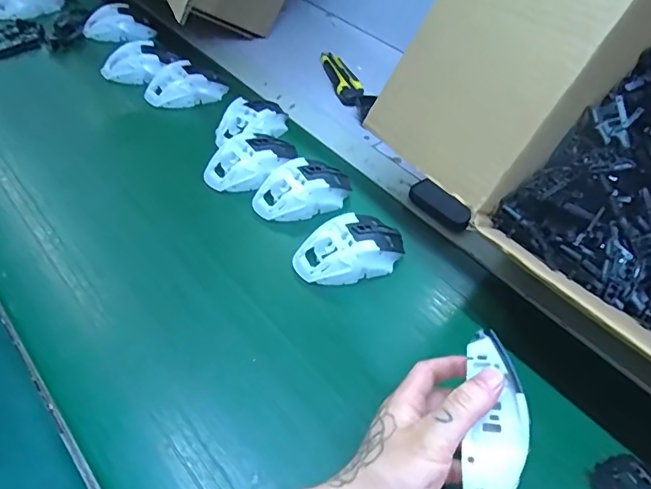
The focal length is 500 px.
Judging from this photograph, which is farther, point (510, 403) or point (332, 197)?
point (332, 197)

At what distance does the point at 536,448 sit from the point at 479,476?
127mm

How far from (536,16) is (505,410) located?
297 millimetres

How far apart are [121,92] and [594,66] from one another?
24.55 inches

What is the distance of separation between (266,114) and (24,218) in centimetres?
29.9

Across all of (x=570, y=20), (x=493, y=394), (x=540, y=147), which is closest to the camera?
(x=493, y=394)

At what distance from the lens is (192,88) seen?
0.674m

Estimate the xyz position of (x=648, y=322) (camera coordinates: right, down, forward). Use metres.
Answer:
(0.251, 0.061, 0.387)

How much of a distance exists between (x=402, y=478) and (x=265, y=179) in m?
0.367

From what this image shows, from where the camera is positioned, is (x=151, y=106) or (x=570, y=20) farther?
(x=151, y=106)

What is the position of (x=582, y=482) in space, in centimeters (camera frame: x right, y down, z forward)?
(19.4, 17.9, 37.7)

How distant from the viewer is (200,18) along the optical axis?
754 mm

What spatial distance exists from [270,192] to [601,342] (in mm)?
365

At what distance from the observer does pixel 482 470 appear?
28.5 centimetres

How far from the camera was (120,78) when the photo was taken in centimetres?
71.1

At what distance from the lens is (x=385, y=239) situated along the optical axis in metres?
0.508

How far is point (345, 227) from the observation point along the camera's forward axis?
1.632 feet

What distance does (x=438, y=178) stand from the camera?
1.420 ft

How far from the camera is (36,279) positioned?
0.450 metres

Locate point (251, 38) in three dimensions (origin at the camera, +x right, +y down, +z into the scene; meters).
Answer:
(-0.127, -0.354, 0.858)

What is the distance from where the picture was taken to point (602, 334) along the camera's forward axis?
472mm

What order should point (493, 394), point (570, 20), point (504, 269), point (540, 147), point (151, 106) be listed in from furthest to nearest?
1. point (151, 106)
2. point (504, 269)
3. point (540, 147)
4. point (570, 20)
5. point (493, 394)

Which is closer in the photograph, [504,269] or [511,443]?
[511,443]
